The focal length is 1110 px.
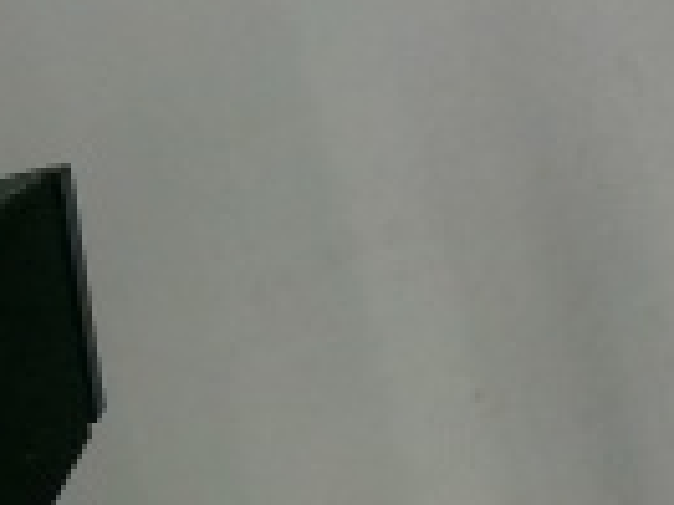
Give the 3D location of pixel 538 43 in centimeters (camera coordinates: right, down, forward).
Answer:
(4.4, -4.6, 23.7)

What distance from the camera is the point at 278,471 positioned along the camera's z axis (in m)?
0.238

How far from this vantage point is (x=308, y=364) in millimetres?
239

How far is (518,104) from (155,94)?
0.265 ft

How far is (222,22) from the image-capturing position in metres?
0.252

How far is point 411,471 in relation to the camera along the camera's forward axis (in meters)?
0.232

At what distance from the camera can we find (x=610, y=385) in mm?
226

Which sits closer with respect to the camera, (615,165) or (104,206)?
(615,165)

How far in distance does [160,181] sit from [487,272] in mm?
75

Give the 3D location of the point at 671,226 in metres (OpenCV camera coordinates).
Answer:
(0.070, -0.005, 0.227)

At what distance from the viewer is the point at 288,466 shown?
0.237 metres

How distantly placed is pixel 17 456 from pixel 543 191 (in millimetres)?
159

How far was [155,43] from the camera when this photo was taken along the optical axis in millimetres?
255

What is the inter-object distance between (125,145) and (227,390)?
0.059 m

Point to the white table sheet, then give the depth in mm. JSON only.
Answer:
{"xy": [564, 38], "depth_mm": 236}

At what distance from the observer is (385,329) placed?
237 mm
